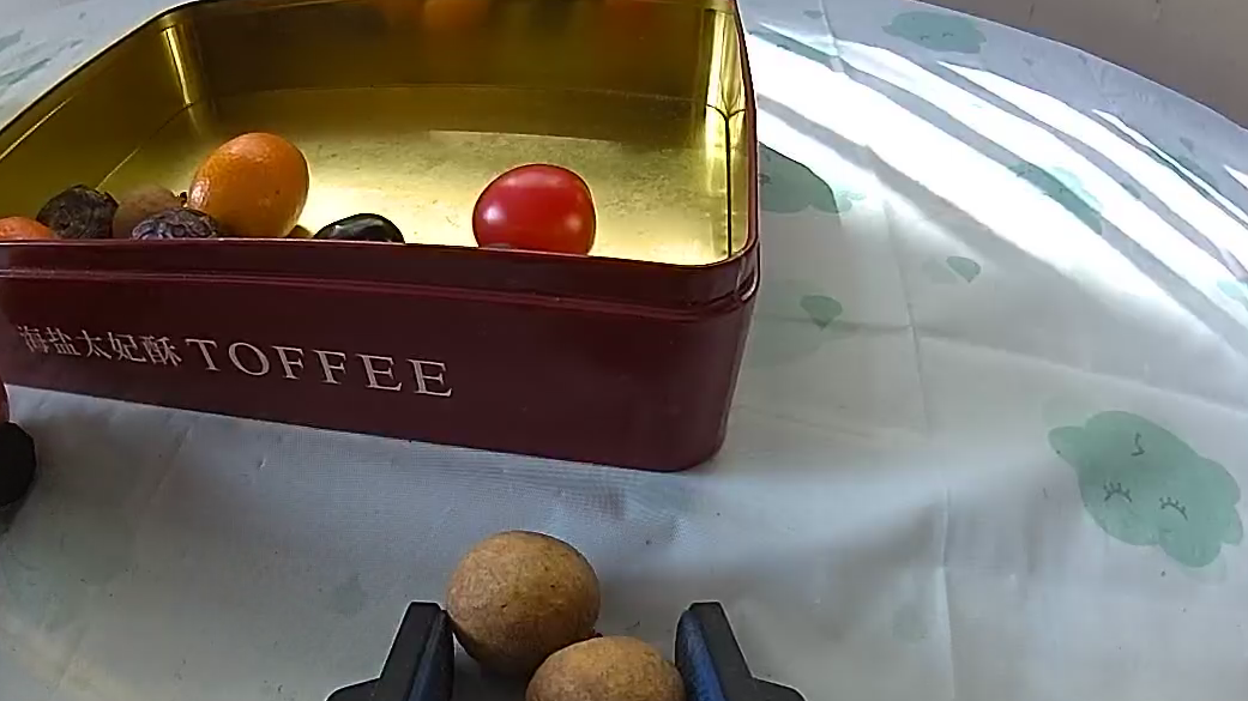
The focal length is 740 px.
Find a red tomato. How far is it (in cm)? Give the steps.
Pixel: (535, 206)
Edge pixels: (476, 202), (595, 212)
Apparent size = √((595 - 476)² + (212 - 202)²) = 119 px
Actual size ≈ 3.0 cm
Depth = focal length × actual size / apparent size = 740 × 3.0 / 119 = 18.7 cm
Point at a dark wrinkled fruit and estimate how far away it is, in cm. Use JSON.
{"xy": [82, 211], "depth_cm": 18.7}
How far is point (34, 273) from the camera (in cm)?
13.6
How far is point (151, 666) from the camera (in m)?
0.123
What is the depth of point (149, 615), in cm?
13.0
